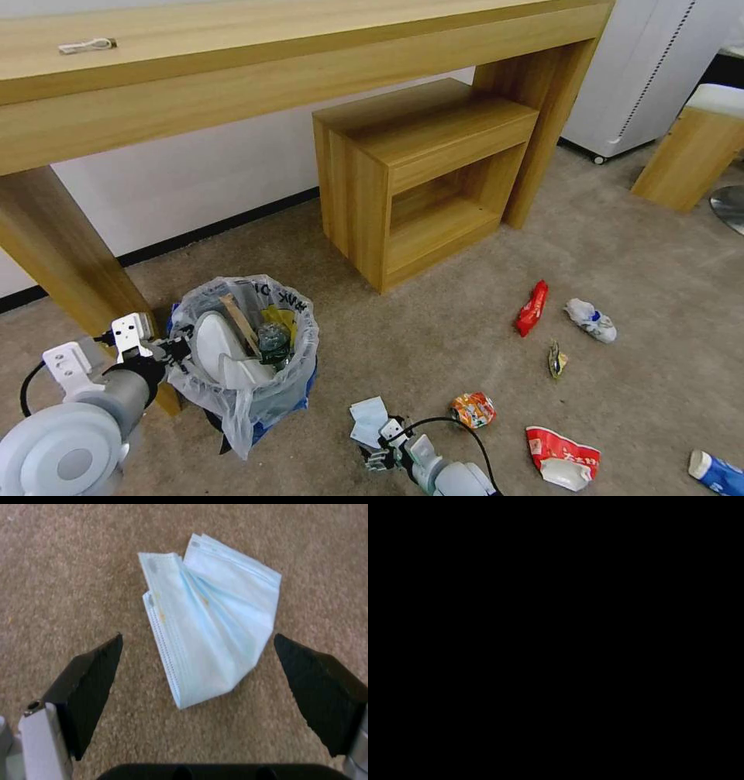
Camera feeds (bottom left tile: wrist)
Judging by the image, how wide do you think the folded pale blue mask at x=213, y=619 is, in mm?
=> approximately 112 mm
